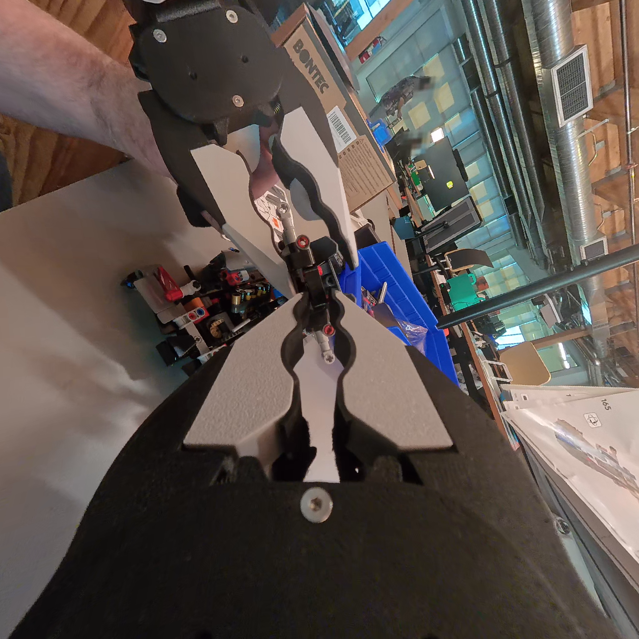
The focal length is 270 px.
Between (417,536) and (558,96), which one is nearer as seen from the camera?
(417,536)

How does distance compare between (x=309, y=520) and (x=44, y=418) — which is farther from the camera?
(x=44, y=418)

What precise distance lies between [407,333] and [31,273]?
1.839ft

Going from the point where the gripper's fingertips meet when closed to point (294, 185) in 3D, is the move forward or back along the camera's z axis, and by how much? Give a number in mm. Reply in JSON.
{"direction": "forward", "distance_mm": 41}

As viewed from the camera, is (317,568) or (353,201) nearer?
(317,568)

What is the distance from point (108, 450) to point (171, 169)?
15.9 centimetres

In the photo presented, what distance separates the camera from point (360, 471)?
11.22 inches

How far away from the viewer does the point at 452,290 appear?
2.973 m

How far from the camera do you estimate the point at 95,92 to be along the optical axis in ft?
0.541

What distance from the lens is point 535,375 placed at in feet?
5.673

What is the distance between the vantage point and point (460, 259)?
292.8 cm

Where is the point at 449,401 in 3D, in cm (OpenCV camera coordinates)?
(3.6, 2.3, 7.4)

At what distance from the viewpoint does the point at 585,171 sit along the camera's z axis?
12.455 ft

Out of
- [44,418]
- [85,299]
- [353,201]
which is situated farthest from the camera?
[353,201]

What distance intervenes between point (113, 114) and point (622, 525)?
0.497 metres

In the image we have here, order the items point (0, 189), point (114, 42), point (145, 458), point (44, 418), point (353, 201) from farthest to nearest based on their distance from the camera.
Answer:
point (353, 201) → point (114, 42) → point (0, 189) → point (44, 418) → point (145, 458)

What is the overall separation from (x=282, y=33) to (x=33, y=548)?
23.23 inches

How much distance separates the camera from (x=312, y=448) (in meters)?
0.280

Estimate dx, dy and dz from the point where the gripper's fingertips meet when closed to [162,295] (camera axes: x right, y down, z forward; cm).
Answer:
(-10.3, -0.1, 2.2)

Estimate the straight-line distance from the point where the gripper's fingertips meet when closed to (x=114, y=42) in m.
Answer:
0.473

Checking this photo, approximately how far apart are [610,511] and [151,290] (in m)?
0.421

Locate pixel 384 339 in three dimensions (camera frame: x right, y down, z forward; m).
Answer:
(0.024, 0.007, 0.097)

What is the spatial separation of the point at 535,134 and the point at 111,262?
698.6 cm

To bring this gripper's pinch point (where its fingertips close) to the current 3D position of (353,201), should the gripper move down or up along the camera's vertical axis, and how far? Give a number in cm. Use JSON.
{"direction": "up", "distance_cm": 23.4}

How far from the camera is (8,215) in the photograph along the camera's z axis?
15.6 centimetres

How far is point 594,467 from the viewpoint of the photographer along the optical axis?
0.920 ft

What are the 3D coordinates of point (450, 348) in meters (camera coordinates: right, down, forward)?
(1.151, 0.255, 2.350)
